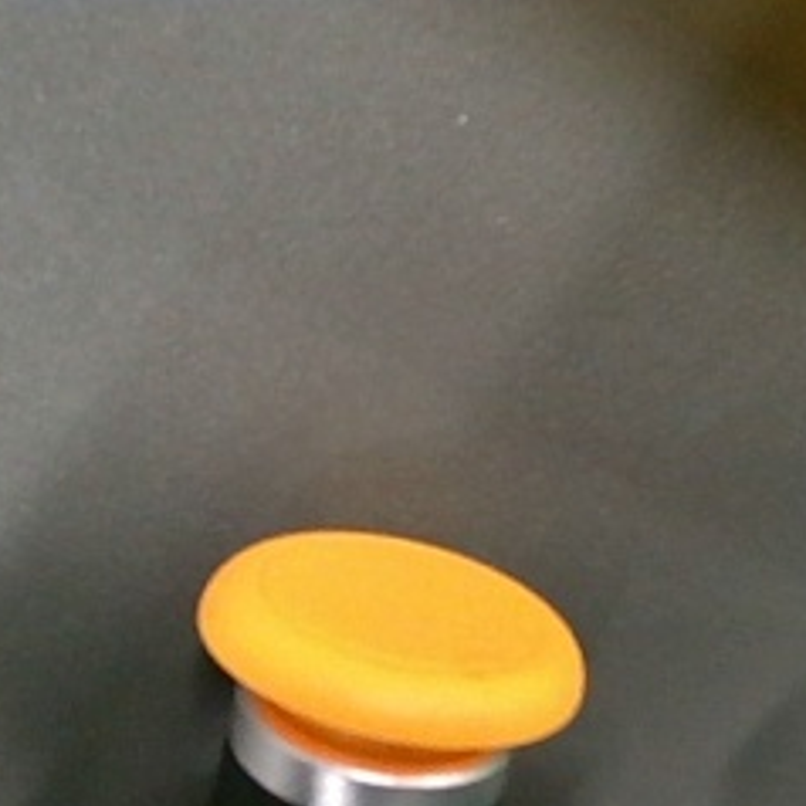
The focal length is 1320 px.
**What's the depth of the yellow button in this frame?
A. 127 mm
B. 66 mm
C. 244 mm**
A

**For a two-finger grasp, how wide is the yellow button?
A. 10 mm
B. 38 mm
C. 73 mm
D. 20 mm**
B

